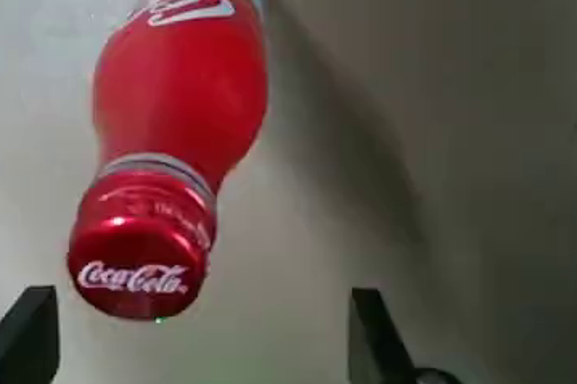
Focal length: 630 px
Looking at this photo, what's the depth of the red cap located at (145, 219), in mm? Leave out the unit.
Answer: 116
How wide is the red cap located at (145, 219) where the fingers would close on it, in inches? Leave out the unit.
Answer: 1.0
